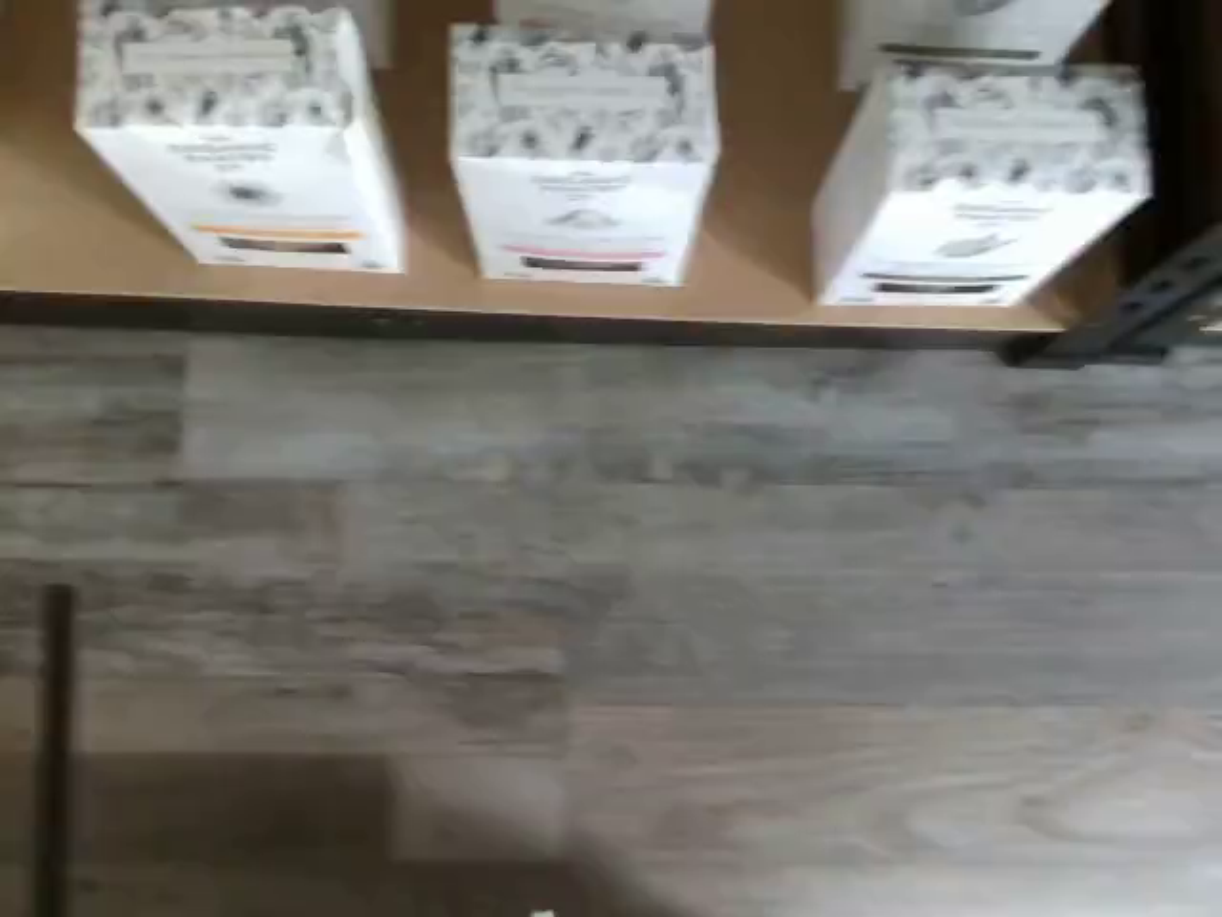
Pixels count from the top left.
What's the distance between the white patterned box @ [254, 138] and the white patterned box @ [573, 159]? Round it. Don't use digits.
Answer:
fifteen centimetres
